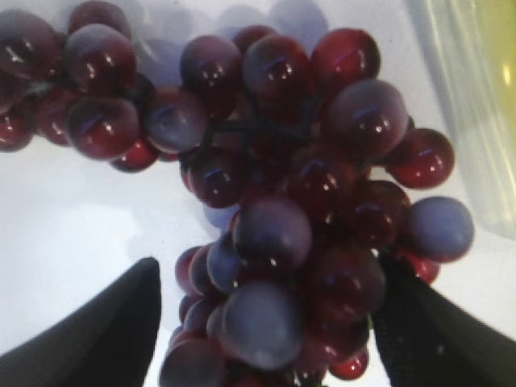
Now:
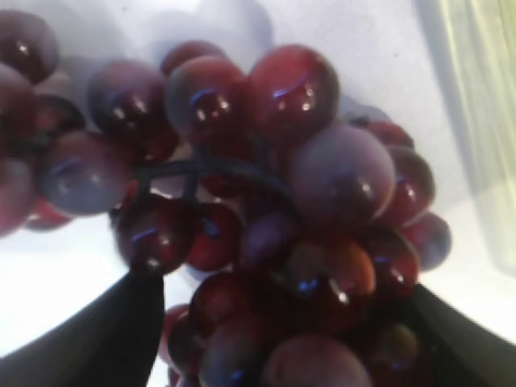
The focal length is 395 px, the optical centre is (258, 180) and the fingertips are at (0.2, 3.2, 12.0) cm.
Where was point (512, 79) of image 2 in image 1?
[485, 60]
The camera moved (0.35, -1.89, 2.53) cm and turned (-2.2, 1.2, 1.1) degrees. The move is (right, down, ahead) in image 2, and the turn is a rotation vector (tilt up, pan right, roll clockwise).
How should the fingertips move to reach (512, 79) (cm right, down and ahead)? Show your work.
Same point in image 1: (485, 60)
Lens distortion: small
With the camera's turn undone = (485, 60) rotated by (2.2, -1.2, -1.1) degrees = (474, 40)
Disparity in y = 40 − 79 = -39 px
Pixels from centre = 40 − 180 = -140 px
Depth = (focal length × move down − pixels from centre × move ahead) / disparity = (395 × (-1.89) − (-140) × 2.53) / (-39) = (-746.55 − (-354.2)) / (-39) = -392.35 / (-39) = 10.1 cm
Right of the camera = (x − centre x) × depth / focal length = (512 − 258) × 10.1 / 395 = 6.5 cm
Down from the camera = (y − centre y) × depth / focal length = (79 − 180) × 10.1 / 395 = -2.6 cm
From the fingertips = (right, down, depth) − fingertips = (6.5, -2.6, 10.1) − (0.2, 3.2, 12.0) = (6.3, -5.8, -1.9) cm
Between the fingers? no
